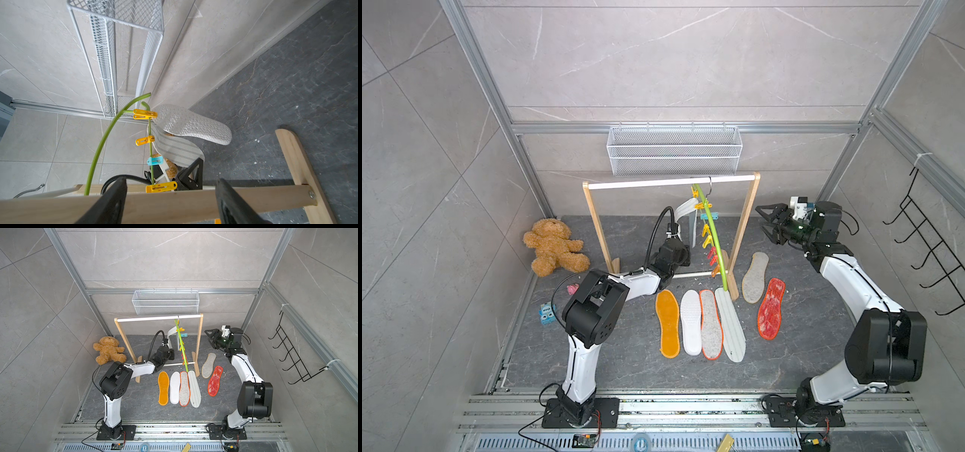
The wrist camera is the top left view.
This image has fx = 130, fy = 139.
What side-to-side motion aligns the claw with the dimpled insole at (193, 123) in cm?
Best guess: 5.1 cm to the right.
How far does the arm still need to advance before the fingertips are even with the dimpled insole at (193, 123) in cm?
I'd say 21.3 cm.
